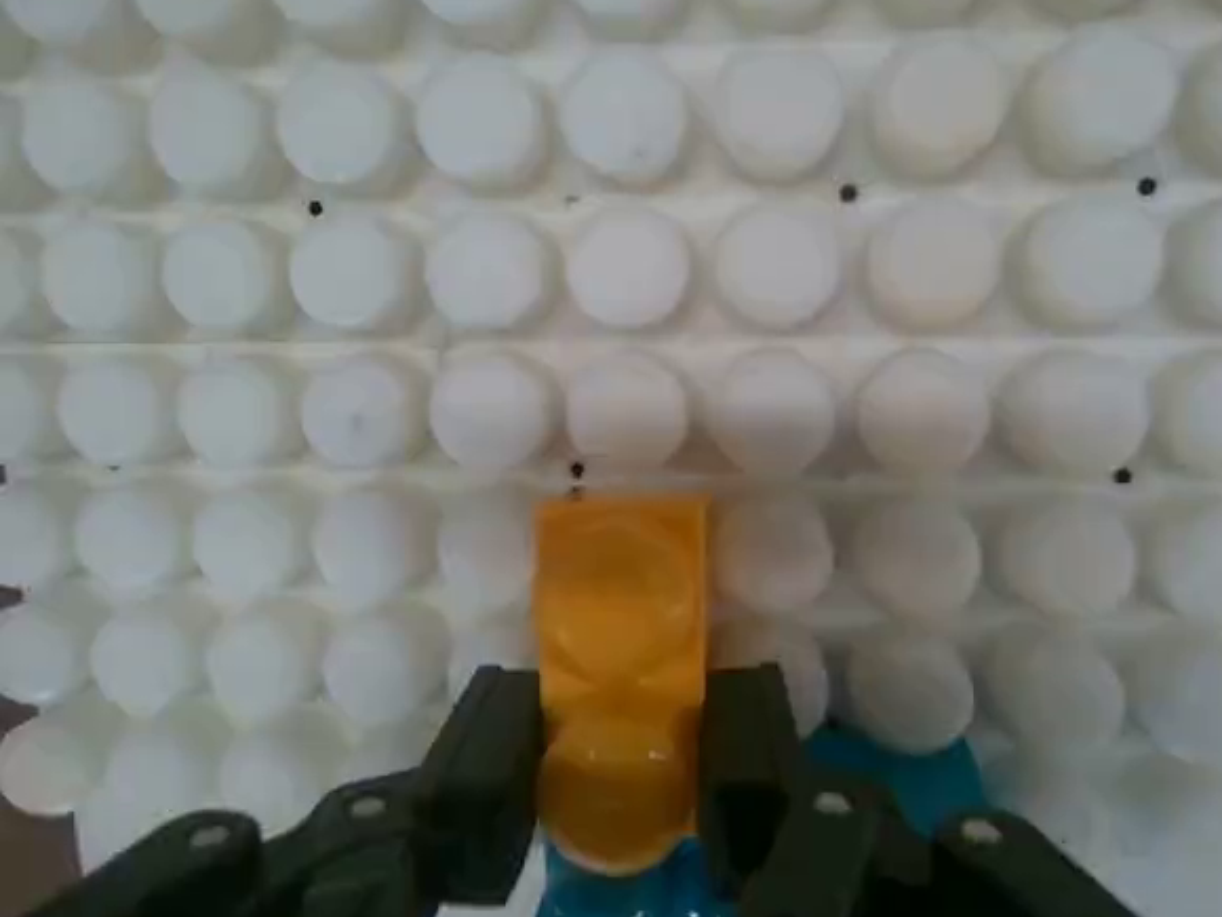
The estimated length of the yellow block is 2.3 inches.
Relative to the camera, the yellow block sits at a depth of 5.0 inches.
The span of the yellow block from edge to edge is 1.0 inches.
